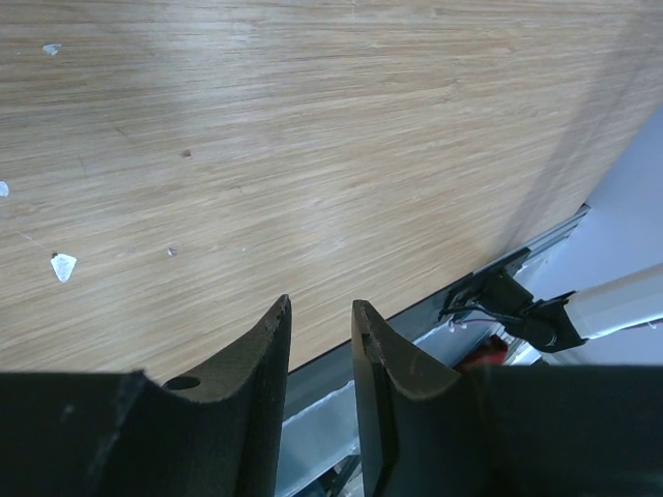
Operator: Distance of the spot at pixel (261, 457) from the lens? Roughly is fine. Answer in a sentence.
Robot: The spot at pixel (261, 457) sits about 76 mm away.
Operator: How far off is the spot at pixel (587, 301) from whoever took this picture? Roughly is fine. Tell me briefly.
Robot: Close to 506 mm.
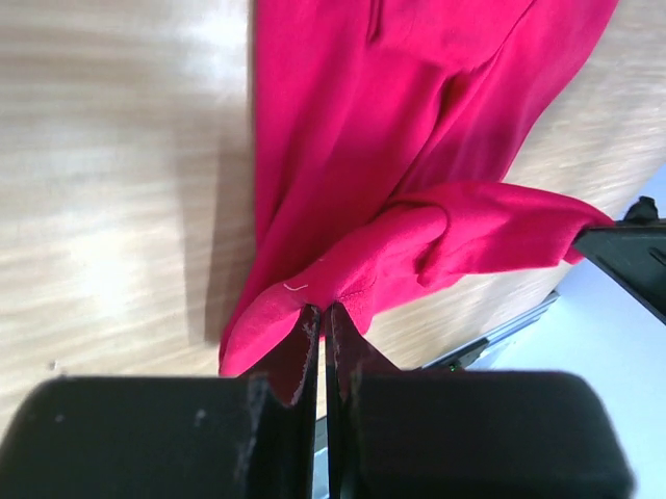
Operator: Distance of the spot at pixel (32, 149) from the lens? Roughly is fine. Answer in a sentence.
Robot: The spot at pixel (32, 149) sits about 128 mm away.
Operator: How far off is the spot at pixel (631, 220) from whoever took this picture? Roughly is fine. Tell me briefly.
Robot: Close to 237 mm.
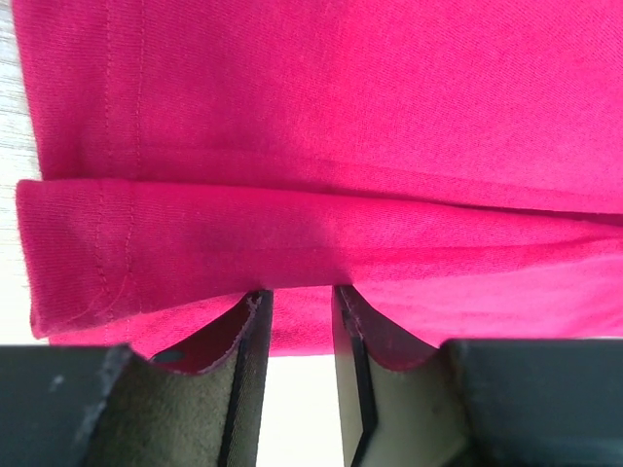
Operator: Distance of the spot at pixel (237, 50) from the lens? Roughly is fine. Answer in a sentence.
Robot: The spot at pixel (237, 50) sits about 96 mm away.
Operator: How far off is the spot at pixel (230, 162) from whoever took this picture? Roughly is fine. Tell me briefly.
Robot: Close to 116 mm.
